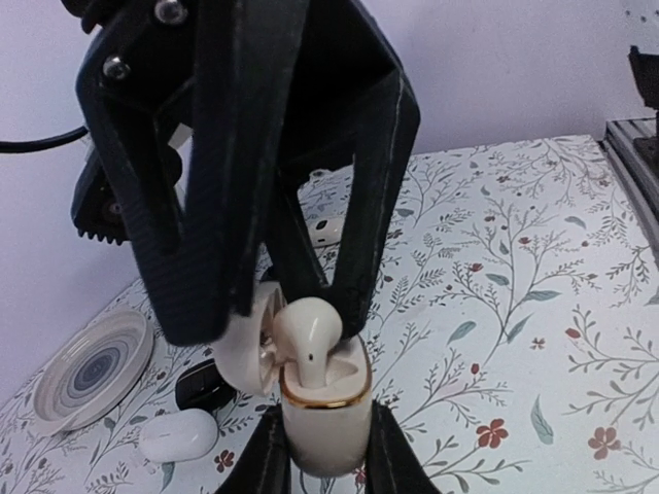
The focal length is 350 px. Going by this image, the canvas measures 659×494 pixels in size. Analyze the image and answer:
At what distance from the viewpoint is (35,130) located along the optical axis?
411mm

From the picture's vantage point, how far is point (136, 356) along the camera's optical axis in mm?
304

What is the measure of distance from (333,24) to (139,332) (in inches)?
15.81

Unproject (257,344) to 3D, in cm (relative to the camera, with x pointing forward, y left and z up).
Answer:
(7.5, 1.5, -2.3)

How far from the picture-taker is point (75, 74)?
0.459m

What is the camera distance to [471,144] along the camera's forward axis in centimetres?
57.3

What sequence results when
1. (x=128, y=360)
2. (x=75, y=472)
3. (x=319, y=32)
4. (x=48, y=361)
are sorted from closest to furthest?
(x=319, y=32)
(x=75, y=472)
(x=128, y=360)
(x=48, y=361)

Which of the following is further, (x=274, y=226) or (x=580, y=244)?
(x=580, y=244)

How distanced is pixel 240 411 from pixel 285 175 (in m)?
0.194

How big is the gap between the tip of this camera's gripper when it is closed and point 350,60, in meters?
0.106

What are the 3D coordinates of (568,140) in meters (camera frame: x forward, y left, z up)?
(0.425, -0.362, 0.153)

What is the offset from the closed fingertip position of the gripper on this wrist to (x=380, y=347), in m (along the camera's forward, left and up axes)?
(0.153, -0.039, -0.024)

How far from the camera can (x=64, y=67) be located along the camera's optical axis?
1.441ft

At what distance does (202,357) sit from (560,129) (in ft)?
2.028

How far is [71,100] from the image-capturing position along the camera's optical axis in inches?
18.10

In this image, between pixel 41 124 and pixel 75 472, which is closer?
pixel 75 472

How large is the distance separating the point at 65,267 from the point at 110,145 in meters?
0.546

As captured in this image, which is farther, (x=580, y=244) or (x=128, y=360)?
(x=128, y=360)

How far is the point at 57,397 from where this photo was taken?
301 millimetres

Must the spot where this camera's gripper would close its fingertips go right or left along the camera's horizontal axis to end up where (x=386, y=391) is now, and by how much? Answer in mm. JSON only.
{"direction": "right", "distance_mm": 38}

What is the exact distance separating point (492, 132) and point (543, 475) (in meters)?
0.551

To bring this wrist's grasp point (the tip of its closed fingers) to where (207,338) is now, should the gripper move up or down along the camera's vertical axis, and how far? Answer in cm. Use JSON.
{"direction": "up", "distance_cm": 3.7}

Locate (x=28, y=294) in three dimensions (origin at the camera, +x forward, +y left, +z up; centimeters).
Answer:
(40.1, 45.8, -8.0)

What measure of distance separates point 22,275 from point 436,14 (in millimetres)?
775

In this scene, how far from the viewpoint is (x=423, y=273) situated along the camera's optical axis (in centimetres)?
30.1

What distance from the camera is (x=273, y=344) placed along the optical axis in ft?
0.253

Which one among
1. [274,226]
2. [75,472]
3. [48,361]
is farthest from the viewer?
[48,361]
